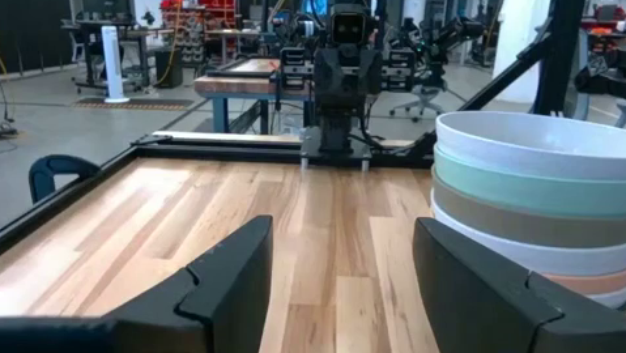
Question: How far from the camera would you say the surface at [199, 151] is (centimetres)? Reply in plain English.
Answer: In camera coordinates, the surface at [199, 151] has a depth of 78.5 centimetres.

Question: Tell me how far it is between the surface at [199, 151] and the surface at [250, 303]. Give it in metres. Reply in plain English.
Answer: The 3D distance between the surface at [199, 151] and the surface at [250, 303] comes to 0.736 metres.

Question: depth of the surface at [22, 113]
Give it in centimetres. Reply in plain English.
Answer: The range from the camera to the surface at [22, 113] is 462.6 centimetres.

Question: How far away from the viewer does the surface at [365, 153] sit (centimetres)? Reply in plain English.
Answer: Relative to the camera, the surface at [365, 153] sits at a depth of 76.2 centimetres.

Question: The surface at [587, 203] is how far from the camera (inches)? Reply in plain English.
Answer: In this image, the depth of the surface at [587, 203] is roughly 9.7 inches.

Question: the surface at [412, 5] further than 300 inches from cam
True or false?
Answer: False.

